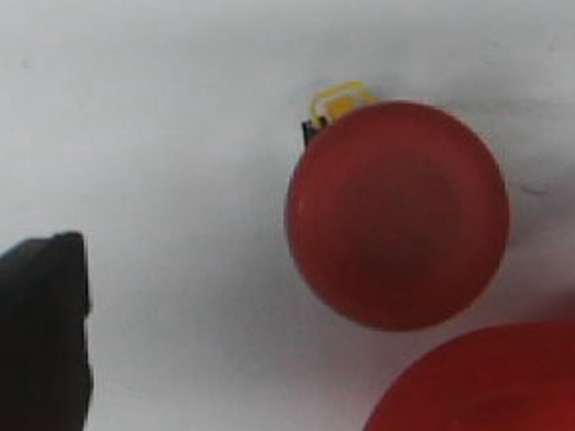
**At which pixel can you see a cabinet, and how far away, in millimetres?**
No cabinet in this image

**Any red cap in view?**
Yep

